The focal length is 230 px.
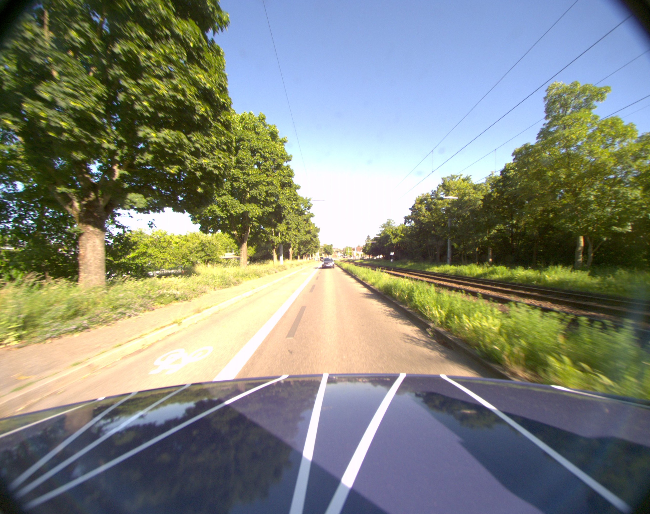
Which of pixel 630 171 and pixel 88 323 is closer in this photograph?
pixel 88 323

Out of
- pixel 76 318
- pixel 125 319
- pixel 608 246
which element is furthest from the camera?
pixel 608 246

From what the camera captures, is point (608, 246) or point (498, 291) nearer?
point (498, 291)

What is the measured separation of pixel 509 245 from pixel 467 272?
20714 mm

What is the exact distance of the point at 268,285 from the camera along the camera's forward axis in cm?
1388

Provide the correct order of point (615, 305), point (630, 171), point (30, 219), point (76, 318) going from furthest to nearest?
1. point (630, 171)
2. point (30, 219)
3. point (615, 305)
4. point (76, 318)

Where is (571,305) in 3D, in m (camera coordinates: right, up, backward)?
(7.43, -1.40, -6.93)

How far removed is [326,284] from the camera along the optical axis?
14.1 metres

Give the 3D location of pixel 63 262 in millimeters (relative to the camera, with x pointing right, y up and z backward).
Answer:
(-11919, -138, -10343)

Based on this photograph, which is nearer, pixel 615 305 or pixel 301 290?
pixel 615 305

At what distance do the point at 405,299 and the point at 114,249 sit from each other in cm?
1250

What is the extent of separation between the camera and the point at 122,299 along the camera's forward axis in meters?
6.37

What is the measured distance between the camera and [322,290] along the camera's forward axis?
11.5 metres

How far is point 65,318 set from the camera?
480cm

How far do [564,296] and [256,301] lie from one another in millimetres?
11789

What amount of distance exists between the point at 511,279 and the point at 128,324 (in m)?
16.2

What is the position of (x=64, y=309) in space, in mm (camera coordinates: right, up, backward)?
(-6042, -1140, -5259)

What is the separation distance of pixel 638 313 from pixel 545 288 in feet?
12.9

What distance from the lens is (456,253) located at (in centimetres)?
4421

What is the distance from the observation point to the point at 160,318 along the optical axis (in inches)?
250

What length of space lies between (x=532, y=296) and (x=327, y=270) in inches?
830

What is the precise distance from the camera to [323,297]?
9489 mm

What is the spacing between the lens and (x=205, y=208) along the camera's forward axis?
8626 mm
